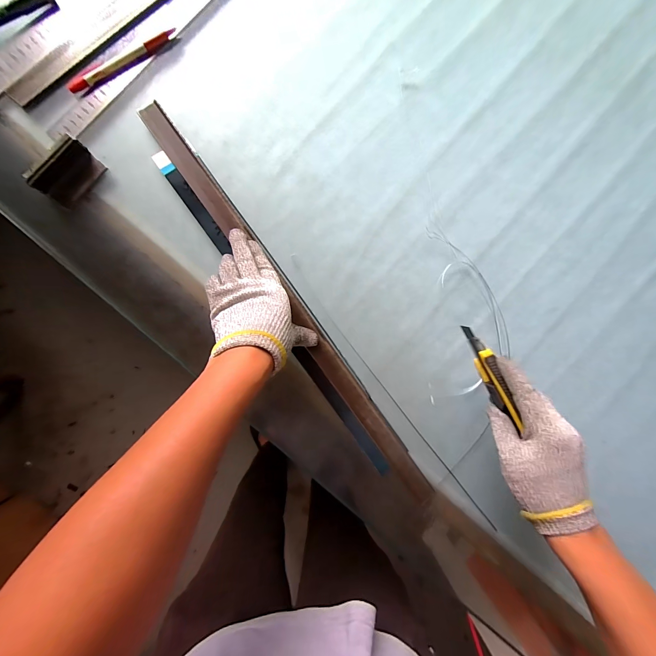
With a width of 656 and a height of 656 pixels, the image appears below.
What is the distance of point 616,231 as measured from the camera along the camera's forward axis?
0.442 metres

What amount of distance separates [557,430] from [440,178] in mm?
325

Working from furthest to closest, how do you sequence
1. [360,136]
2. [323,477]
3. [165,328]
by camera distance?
[323,477]
[360,136]
[165,328]

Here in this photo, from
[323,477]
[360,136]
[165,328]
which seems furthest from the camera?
[323,477]

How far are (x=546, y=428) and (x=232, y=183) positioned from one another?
42.8 cm

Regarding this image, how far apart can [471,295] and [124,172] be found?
1.495 feet

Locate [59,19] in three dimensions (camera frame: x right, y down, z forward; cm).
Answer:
(-31.0, -35.6, 36.0)

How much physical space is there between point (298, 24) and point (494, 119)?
28.8cm

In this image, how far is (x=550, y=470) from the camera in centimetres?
28.5

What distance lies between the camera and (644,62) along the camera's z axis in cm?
43.9

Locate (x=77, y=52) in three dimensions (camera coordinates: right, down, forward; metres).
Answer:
(-0.292, -0.320, 0.363)

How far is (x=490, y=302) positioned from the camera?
0.418 meters

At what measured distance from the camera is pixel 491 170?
0.431m

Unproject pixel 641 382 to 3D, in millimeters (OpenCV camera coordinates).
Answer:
(442, 77, 441)

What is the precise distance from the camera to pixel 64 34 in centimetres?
36.0

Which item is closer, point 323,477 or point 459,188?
point 459,188

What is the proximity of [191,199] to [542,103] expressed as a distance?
492mm

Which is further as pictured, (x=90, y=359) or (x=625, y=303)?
(x=90, y=359)

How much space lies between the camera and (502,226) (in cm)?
42.5

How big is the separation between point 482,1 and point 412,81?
6.07 inches

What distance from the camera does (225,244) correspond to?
381 millimetres

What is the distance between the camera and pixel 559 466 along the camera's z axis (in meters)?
0.284

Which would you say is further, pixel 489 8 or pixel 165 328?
pixel 489 8
